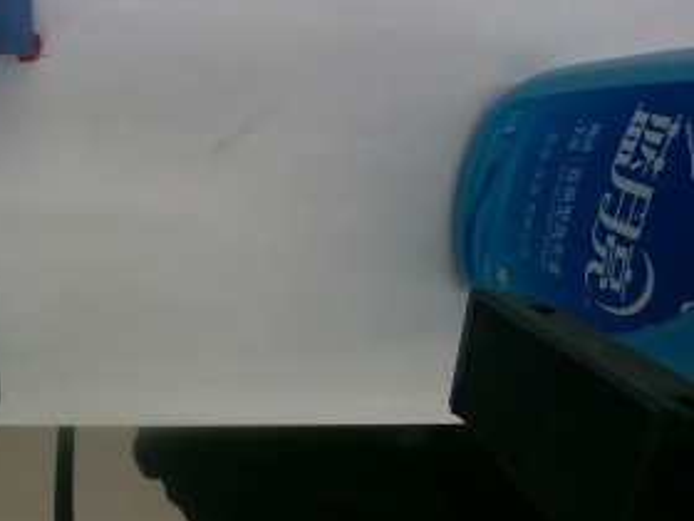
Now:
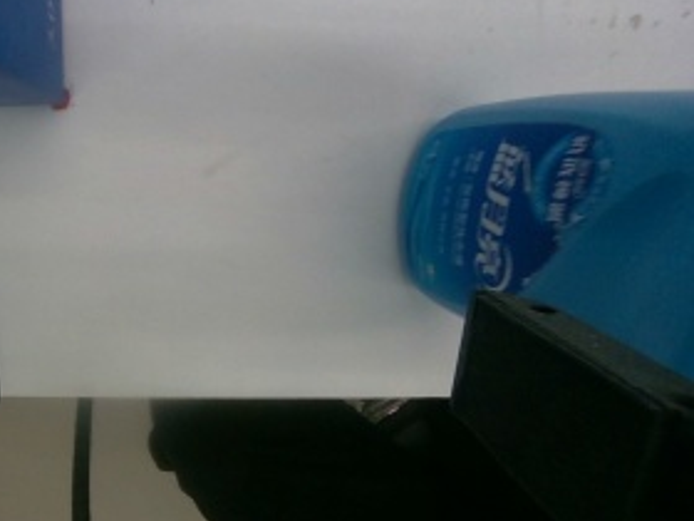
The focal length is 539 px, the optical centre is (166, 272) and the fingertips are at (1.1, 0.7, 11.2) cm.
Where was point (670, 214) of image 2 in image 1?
out of view
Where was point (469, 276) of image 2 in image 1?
[573, 290]
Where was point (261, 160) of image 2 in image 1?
[289, 132]
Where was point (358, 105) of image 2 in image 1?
[413, 62]
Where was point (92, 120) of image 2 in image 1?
[72, 76]
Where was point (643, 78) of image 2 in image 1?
out of view
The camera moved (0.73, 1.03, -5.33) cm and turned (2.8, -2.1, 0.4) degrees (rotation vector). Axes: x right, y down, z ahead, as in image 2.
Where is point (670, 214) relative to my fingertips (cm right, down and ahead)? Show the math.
Same point in image 1: out of view, so can't triangulate
Depth by eye ≈ 13.7 cm
Right of the camera ≈ 13.0 cm
Down from the camera ≈ -1.5 cm
From the fingertips = (right, down, depth) - fingertips = (13.0, -1.5, 13.7) - (1.1, 0.7, 11.2) = (11.9, -2.2, 2.5) cm
If I closed now, would that point be between the fingertips? no
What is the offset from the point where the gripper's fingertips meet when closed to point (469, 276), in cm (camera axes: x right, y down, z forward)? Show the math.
Same point in image 1: (573, 290)
Lens distortion: small
Corrected for the turn = (573, 290) rotated by (-2.8, 2.1, -0.4) degrees = (606, 314)
Parallax in x = 606 - 469 = 137 px
Pixels from centre = 606 - 166 = 440 px
Depth = (focal length · move right - pixels from centre · move ahead) / parallax = (539 · 0.73 - 440 · (-5.33)) / 137 = (393.47 - (-2345.2)) / 137 = 2738.67 / 137 = 20.0 cm
Right of the camera ≈ 11.4 cm
Down from the camera ≈ 0.2 cm
From the fingertips = (right, down, depth) - fingertips = (11.4, 0.2, 20.0) - (1.1, 0.7, 11.2) = (10.3, -0.5, 8.8) cm
If I closed now, would that point be between the fingertips? no
